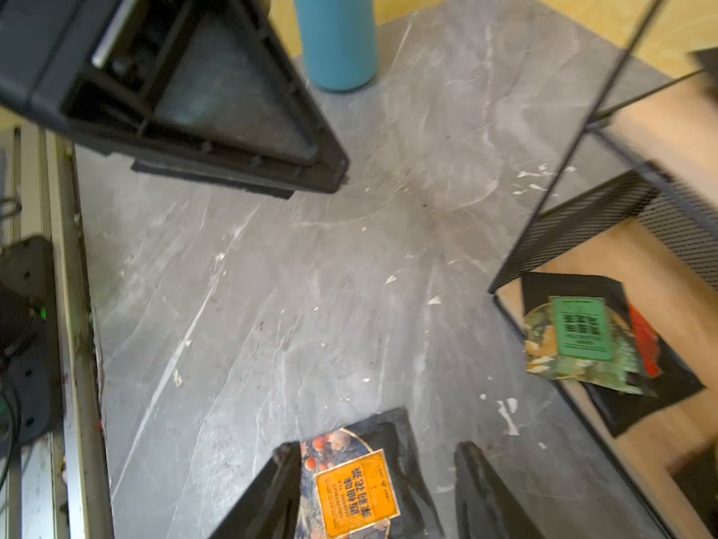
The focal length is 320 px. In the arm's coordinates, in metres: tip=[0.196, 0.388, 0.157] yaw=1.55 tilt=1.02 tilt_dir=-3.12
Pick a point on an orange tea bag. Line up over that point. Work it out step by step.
Orange tea bag: pixel (357, 494)
Going straight down, the gripper lands at: (385, 475)
Error right in the picture ≈ -0.019 m
Error up in the picture ≈ -0.010 m
Picture right, in the arm's axes = (cos(yaw), sin(yaw)) = (cos(1.55), sin(1.55)) = (0.021, 1.000)
Picture up, in the arm's axes = (-sin(yaw), cos(yaw)) = (-1.000, 0.021)
Move = error right * picture right + error up * picture up = -0.019 * (0.021, 1.000) + (-0.010) * (-1.000, 0.021) = (0.010, -0.019) m
Target = tip + move = (0.196, 0.388) + (0.010, -0.019) = (0.206, 0.369) m
Distance to move = sqrt(0.010^2 + (-0.019)^2) = 0.021 m
Already lined up (within 0.02 m)? 0.021 >= 0.02, so no
